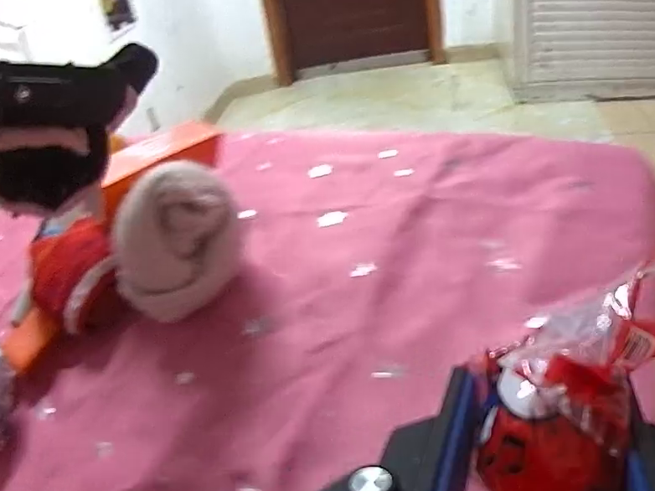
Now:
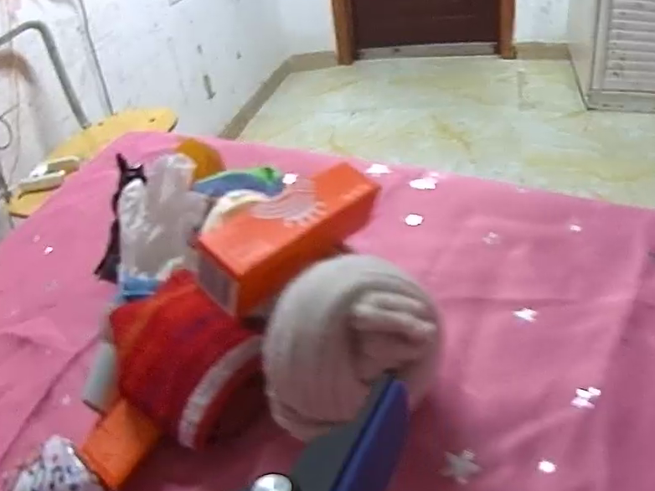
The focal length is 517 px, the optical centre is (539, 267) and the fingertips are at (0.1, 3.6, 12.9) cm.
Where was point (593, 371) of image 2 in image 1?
[375, 250]
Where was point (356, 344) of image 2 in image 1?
[165, 220]
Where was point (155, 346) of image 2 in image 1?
[56, 263]
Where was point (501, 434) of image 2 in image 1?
[290, 301]
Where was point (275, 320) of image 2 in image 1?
[118, 217]
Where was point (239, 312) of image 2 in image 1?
[106, 222]
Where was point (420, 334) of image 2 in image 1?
[204, 203]
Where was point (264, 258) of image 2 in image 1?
[119, 179]
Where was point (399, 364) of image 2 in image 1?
[201, 236]
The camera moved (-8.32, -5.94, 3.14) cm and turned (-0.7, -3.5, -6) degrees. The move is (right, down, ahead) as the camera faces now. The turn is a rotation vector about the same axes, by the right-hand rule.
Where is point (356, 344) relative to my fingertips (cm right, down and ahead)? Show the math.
In image 1: (165, 220)
Lens distortion: too large to triangulate
Estimated depth ≈ 14.3 cm
Right of the camera ≈ -5.3 cm
Down from the camera ≈ 2.3 cm
Offset = (right, down, depth) - fingertips = (-5.3, 2.3, 14.3) - (0.1, 3.6, 12.9) = (-5.4, -1.3, 1.4) cm
Would the fingertips close on that exact spot? no
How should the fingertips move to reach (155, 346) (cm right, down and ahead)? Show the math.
In image 1: (56, 263)
Lens distortion: too large to triangulate
Estimated depth ≈ 15.4 cm
Right of the camera ≈ -14.6 cm
Down from the camera ≈ 3.0 cm
Offset = (right, down, depth) - fingertips = (-14.6, 3.0, 15.4) - (0.1, 3.6, 12.9) = (-14.7, -0.6, 2.5) cm
Would the fingertips close on that exact spot? no
